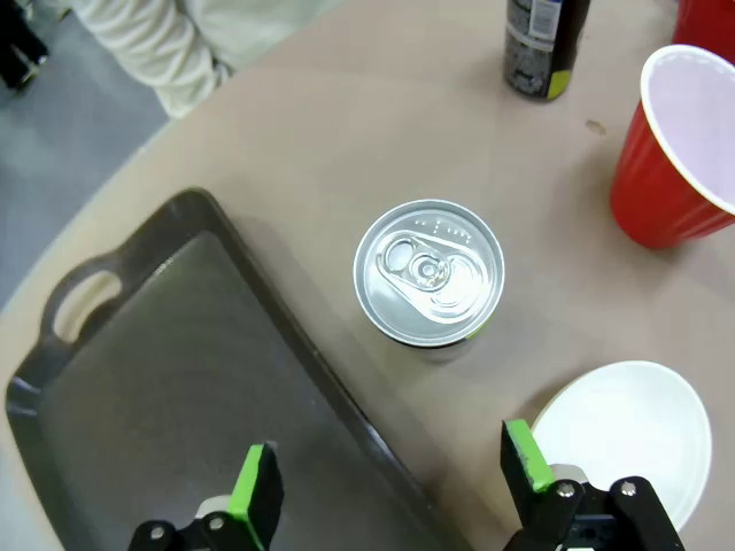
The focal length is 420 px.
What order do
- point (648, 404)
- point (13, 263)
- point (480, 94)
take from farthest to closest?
1. point (13, 263)
2. point (480, 94)
3. point (648, 404)

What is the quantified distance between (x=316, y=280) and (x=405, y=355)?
0.067 metres

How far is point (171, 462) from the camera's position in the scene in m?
0.225

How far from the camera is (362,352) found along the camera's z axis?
22.9 centimetres

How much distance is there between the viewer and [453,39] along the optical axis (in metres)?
0.276

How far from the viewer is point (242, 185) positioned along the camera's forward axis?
0.859ft

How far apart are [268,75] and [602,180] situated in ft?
0.826

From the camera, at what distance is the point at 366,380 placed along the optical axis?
0.225 m

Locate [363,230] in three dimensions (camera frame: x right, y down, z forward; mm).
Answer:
(3, -32, 246)

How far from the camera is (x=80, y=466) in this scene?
23.1cm

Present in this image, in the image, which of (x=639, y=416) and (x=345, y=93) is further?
(x=345, y=93)

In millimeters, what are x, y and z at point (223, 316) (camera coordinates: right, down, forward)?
(-82, 19, 243)

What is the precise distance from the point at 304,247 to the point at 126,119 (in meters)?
1.428

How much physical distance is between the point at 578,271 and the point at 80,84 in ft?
6.333

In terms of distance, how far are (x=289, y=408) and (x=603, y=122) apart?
289mm

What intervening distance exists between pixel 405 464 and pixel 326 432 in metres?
0.047

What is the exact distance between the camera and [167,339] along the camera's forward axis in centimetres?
24.2

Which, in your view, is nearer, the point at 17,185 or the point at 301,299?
the point at 301,299

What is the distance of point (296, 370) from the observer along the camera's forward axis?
0.232 m

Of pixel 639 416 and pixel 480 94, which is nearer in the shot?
pixel 639 416

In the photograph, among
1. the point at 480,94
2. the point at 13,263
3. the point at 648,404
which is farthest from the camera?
the point at 13,263

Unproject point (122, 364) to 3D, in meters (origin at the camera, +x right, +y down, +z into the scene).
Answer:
(-0.157, 0.053, 0.242)

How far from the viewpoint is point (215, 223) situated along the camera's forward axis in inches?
9.58
